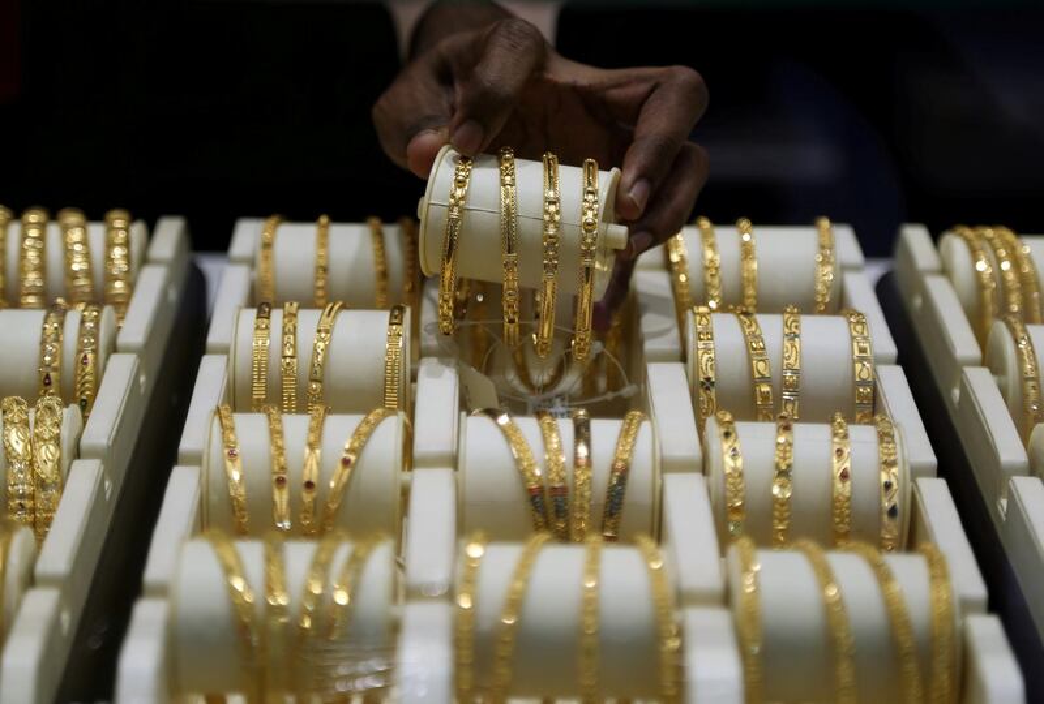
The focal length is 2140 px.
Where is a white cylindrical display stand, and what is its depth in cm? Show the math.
Position in the image: (530, 222)
Opposite edges: (418, 211), (627, 235)
Size in the image = sqrt((627 - 418)^2 + (235 - 211)^2) = 210 px
True size: about 6.9 cm
Depth = focal length * true size / size in the image = 2140 * 6.9 / 210 = 70.3 cm
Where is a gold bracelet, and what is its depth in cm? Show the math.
Position in the image: (548, 261)
Opposite edges: (543, 357), (551, 154)
Size in the image = sqrt((551 - 543)^2 + (357 - 154)^2) = 203 px
True size: about 6.8 cm
Depth = focal length * true size / size in the image = 2140 * 6.8 / 203 = 71.7 cm
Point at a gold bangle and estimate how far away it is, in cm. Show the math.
Position in the image: (586, 261)
Opposite edges: (581, 360), (591, 159)
Size in the image = sqrt((591 - 581)^2 + (360 - 159)^2) = 201 px
True size: about 6.7 cm
Depth = focal length * true size / size in the image = 2140 * 6.7 / 201 = 71.3 cm
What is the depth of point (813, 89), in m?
0.842
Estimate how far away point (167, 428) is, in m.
0.762
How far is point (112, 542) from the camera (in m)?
0.693
